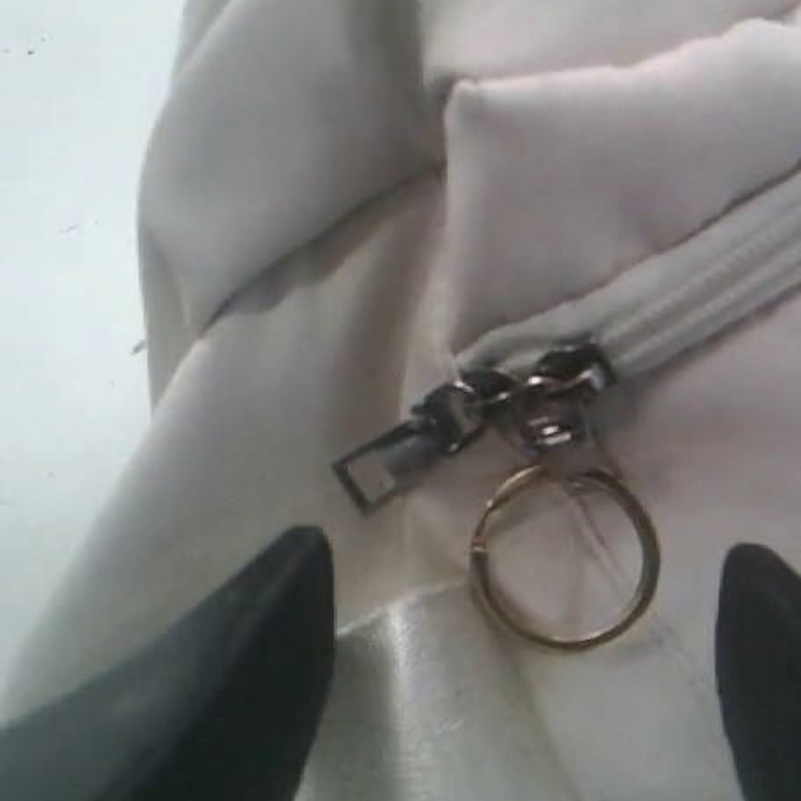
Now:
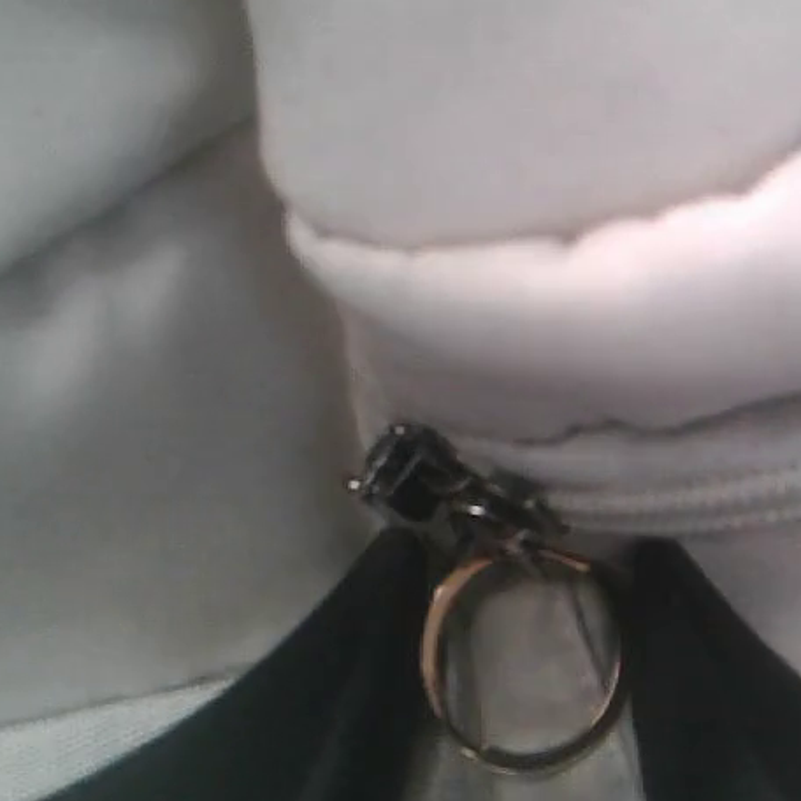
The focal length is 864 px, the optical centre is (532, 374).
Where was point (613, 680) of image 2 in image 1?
on the gripper
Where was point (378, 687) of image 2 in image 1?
on the gripper
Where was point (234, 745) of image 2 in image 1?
on the gripper
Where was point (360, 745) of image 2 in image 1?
on the gripper
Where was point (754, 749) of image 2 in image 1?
on the gripper
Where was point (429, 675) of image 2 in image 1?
on the gripper
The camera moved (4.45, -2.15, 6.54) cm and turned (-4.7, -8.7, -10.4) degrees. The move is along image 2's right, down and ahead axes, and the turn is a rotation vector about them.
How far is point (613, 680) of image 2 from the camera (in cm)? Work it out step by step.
Match in image 1: it moves with the camera, so can't triangulate
Depth by eye: about 10.4 cm
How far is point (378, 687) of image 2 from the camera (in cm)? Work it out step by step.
Match in image 1: it moves with the camera, so can't triangulate
Depth by eye: about 7.8 cm
